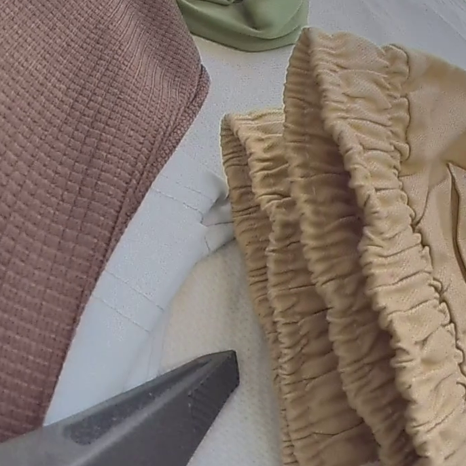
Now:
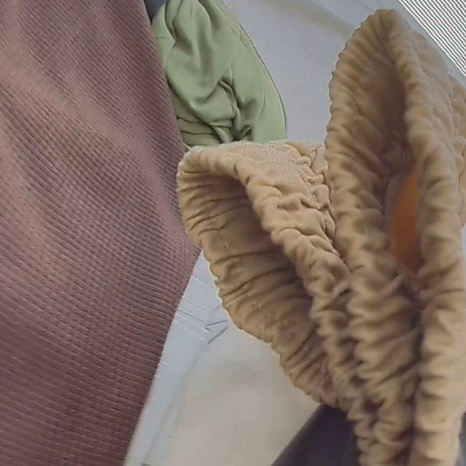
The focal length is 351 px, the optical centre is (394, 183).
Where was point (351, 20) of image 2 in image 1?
out of view
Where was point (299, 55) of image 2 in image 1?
out of view
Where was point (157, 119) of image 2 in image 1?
out of view
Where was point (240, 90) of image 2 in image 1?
out of view
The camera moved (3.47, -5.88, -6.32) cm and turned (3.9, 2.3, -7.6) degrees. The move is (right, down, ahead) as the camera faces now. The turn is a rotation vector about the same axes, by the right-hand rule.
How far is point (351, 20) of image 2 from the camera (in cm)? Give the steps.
Match in image 1: out of view, so can't triangulate
Estimated depth ≈ 52.8 cm
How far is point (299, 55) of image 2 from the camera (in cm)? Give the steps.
Match in image 1: out of view, so can't triangulate
Estimated depth ≈ 34.8 cm
